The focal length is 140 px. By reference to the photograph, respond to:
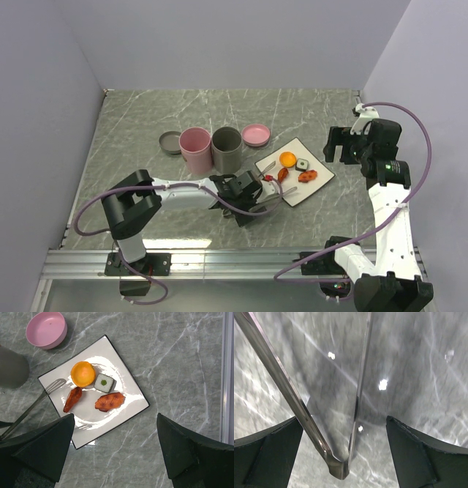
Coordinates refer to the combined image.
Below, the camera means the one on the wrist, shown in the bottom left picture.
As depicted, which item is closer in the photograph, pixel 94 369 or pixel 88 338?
pixel 94 369

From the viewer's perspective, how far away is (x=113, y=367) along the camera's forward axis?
1.210ft

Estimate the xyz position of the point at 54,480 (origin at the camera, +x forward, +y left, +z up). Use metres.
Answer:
(0.105, 0.049, -0.060)

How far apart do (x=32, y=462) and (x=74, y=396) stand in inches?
11.02

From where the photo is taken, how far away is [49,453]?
98 mm

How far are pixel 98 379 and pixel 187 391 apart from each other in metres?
0.226

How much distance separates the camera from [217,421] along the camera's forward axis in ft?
1.160

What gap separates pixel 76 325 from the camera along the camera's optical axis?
1.314 ft

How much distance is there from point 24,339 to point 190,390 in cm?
48.2

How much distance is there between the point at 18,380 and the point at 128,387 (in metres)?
0.295

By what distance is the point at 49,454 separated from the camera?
0.324ft

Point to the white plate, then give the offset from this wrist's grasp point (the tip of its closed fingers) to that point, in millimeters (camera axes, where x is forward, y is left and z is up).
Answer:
(123, 381), offset (215, -14, 64)

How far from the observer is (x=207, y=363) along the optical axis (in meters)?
0.363

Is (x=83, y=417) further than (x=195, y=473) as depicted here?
Yes

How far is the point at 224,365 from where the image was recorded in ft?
1.179

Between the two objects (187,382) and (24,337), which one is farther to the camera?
(24,337)

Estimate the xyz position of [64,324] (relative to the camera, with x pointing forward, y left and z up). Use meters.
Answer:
(0.366, 0.143, 0.190)

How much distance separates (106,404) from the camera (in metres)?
0.353
